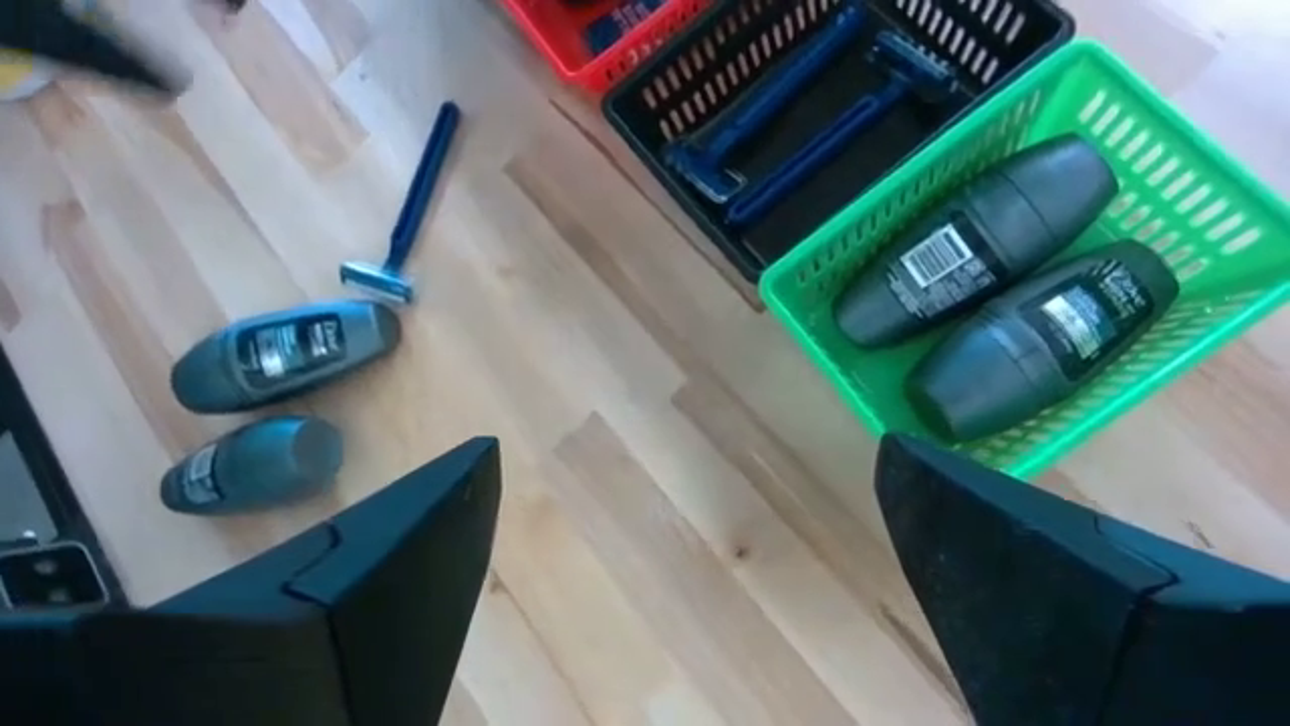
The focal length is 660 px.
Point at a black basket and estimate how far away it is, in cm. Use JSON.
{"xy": [988, 37], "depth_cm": 27.4}
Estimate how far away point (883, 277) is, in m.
0.270
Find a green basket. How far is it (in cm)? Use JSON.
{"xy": [1194, 208], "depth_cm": 23.8}
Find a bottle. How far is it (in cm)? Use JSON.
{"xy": [1033, 202], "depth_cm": 24.2}
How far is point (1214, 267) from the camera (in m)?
0.244
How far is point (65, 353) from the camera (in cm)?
40.9
